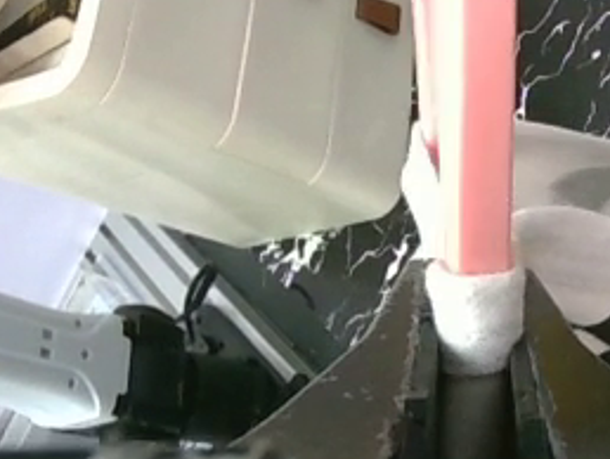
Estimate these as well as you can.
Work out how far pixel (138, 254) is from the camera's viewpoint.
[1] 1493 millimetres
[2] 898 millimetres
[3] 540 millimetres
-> [2]
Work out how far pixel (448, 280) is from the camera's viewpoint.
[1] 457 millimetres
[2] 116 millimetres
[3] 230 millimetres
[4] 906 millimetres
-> [2]
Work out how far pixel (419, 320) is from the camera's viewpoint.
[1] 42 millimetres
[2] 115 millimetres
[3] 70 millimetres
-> [2]
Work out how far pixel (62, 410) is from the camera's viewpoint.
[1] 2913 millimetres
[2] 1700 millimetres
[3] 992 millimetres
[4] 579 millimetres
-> [4]
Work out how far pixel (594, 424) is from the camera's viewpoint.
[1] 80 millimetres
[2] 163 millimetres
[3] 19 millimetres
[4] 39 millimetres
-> [1]
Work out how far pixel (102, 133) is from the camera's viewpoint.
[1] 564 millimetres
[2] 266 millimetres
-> [1]
